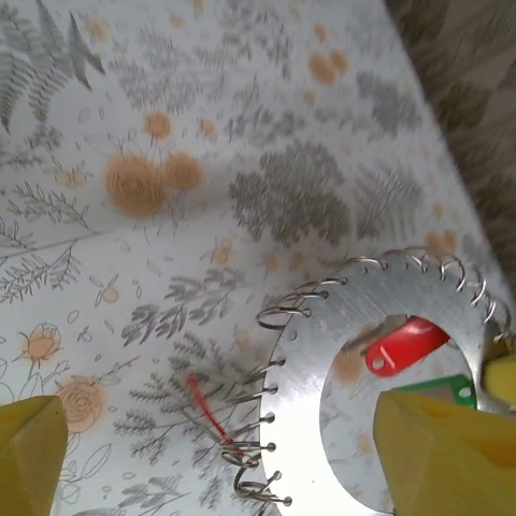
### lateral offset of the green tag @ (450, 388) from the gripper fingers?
right: 120 millimetres

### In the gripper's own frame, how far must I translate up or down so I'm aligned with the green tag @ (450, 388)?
down: 80 millimetres

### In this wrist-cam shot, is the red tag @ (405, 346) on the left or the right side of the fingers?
right

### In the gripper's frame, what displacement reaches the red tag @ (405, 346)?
right: 94 millimetres; down: 58 millimetres; forward: 98 millimetres

